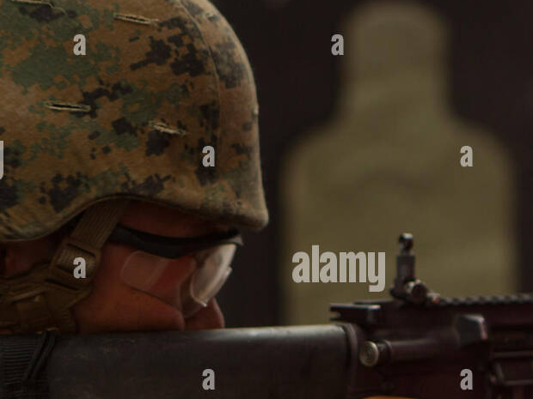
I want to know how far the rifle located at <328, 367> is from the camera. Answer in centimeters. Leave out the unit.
78.2
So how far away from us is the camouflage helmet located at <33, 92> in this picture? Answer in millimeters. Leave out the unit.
702
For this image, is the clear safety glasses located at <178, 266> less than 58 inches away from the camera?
Yes.
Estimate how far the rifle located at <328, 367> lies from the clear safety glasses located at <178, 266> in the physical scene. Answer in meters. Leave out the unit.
0.121
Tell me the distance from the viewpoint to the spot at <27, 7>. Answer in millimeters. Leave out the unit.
706
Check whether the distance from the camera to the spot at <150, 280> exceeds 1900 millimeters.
No.
